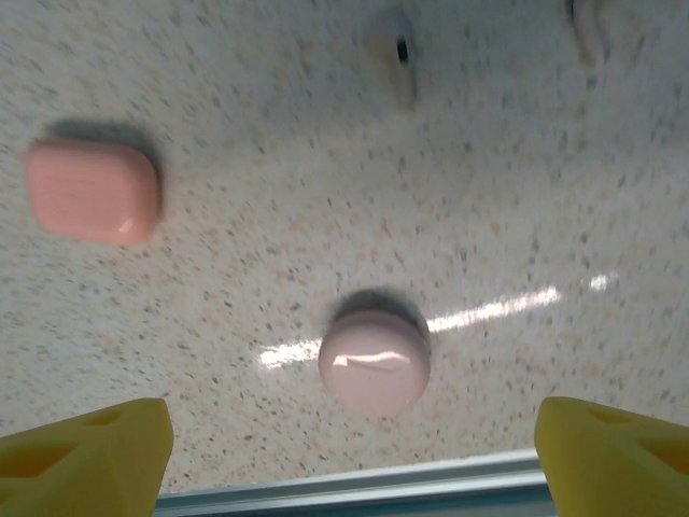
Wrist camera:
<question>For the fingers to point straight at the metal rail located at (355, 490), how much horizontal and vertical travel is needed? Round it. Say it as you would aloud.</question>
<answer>right: zero centimetres, then down: fourteen centimetres</answer>
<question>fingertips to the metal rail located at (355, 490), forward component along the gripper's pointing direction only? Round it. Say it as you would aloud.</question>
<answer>eight centimetres</answer>
